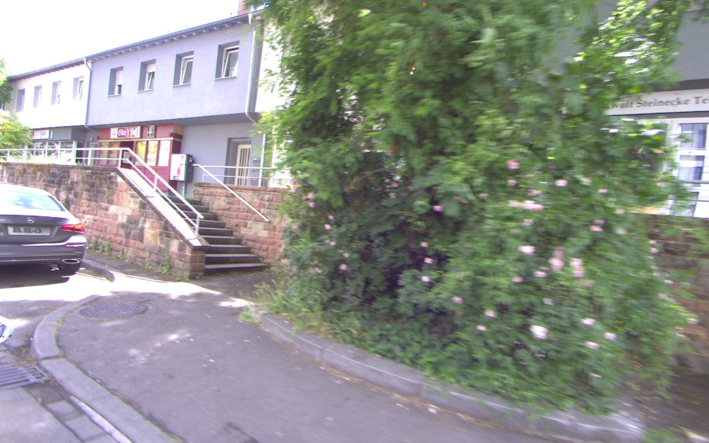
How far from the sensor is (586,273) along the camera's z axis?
2552 mm

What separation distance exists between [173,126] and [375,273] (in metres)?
14.2

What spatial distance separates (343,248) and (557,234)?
6.59ft

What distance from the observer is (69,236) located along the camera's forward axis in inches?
231

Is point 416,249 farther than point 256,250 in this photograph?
No

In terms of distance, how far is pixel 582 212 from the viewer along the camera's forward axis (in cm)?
281

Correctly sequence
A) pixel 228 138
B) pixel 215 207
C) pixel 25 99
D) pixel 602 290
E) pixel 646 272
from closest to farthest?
pixel 602 290 → pixel 646 272 → pixel 215 207 → pixel 228 138 → pixel 25 99

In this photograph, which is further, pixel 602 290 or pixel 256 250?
pixel 256 250

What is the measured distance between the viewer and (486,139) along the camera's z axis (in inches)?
112

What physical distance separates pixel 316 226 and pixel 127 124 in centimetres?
1584

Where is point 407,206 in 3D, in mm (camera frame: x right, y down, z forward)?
(492, -233, 3524)

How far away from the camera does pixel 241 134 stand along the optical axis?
44.3ft

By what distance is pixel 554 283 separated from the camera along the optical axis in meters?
2.74

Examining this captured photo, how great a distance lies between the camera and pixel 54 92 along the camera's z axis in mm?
20170

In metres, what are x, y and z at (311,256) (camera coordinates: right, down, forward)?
(-0.42, 0.23, 3.46)

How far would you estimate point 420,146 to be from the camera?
3317 millimetres

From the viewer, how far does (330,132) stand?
433 centimetres

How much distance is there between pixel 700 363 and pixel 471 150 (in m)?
4.06

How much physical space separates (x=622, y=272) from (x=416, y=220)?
5.58ft

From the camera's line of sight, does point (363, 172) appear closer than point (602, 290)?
No

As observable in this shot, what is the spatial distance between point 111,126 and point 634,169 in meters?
20.2

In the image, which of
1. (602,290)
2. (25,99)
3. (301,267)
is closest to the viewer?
(602,290)

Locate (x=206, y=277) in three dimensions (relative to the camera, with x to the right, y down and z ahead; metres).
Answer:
(-2.79, 0.82, 6.81)
